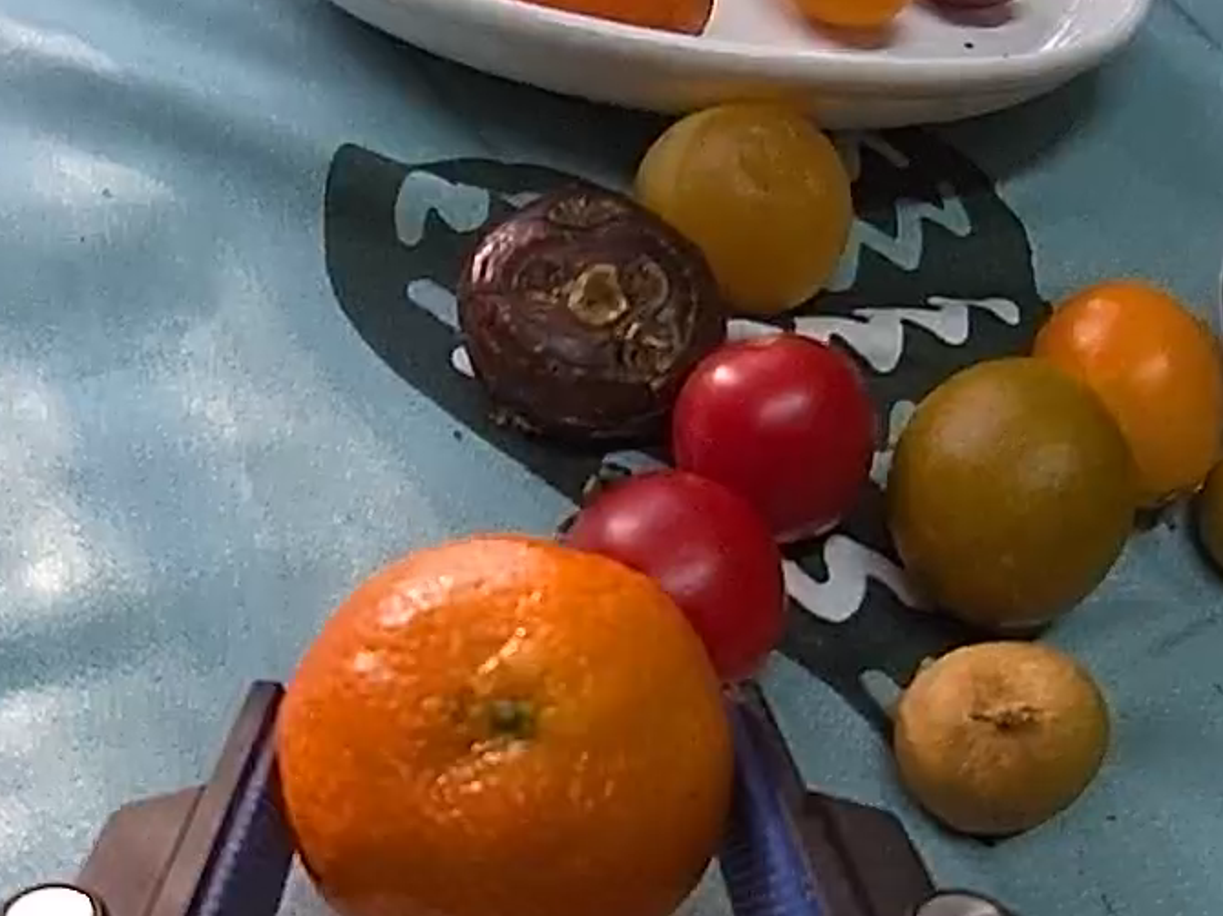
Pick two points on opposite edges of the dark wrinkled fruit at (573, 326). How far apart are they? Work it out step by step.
Actual span ≈ 4.2 cm
Endpoints: (506, 423), (652, 215)
Span in the image = √((652 − 506)² + (423 − 215)²) = 254 px
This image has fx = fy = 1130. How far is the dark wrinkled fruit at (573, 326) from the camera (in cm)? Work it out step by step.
Distance = focal length × actual span ÷ span in the image = 1130 × 4.2 ÷ 254 = 18.7 cm
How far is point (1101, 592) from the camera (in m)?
0.17
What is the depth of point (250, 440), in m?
0.18
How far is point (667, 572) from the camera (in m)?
0.14
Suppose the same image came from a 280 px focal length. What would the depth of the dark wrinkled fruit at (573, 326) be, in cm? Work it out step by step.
Distance = focal length × actual span ÷ span in the image = 280 × 4.2 ÷ 254 = 4.6 cm
